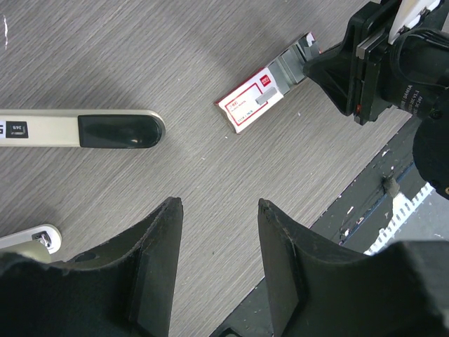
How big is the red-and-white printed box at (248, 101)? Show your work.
Actual size ≈ 6.6 cm
Opposite edges: (226, 118), (275, 83)
Apparent size = √((275 - 226)² + (118 - 83)²) = 60 px
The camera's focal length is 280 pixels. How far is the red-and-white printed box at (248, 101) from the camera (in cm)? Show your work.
Depth = focal length × actual size / apparent size = 280 × 6.6 / 60 = 30.8 cm
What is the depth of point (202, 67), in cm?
28.2
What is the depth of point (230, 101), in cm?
28.7
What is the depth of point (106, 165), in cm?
27.3
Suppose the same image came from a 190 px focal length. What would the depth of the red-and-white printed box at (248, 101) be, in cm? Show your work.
Depth = focal length × actual size / apparent size = 190 × 6.6 / 60 = 20.9 cm
